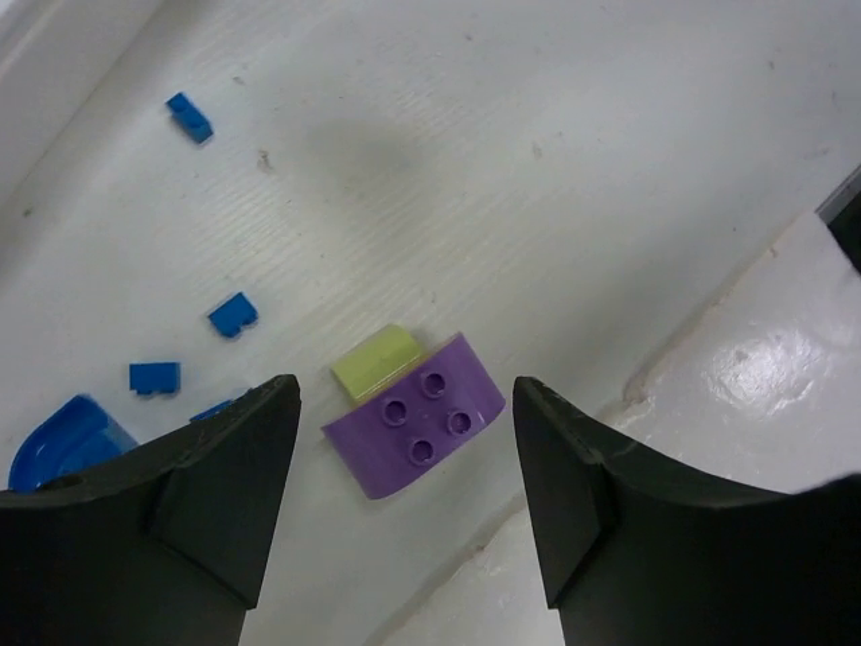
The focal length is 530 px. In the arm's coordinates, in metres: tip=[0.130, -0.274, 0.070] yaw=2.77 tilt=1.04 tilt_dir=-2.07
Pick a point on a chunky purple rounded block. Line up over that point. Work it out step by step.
Chunky purple rounded block: pixel (444, 403)
Going straight down, the gripper lands at: (397, 390)
Offset right in the picture ≈ 0.017 m
Offset up in the picture ≈ -0.004 m
Picture right, in the arm's axes = (cos(yaw), sin(yaw)) = (cos(2.77), sin(2.77)) = (-0.932, 0.363)
Picture up, in the arm's axes = (-sin(yaw), cos(yaw)) = (-0.363, -0.932)
Move = offset right × picture right + offset up × picture up = 0.017 × (-0.932, 0.363) + (-0.004) × (-0.363, -0.932) = (-0.014, 0.010) m
New position = tip + move = (0.130, -0.274) + (-0.014, 0.010) = (0.116, -0.264) m
Length of the move = √((-0.014)² + 0.010²) = 0.017 m
Lined up to begin with (within 0.02 m)? 0.017 < 0.02, so yes
